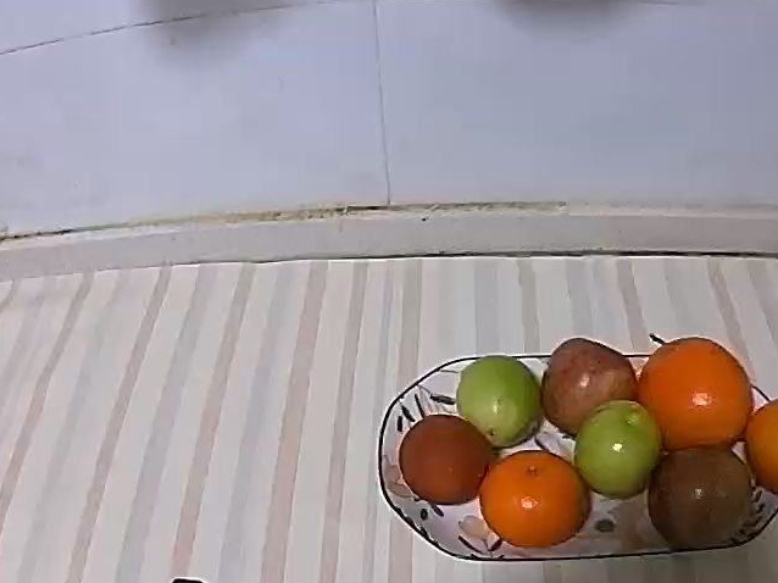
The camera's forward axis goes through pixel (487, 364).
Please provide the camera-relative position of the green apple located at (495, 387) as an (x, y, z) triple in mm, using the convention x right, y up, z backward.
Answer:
(-2, -5, -467)
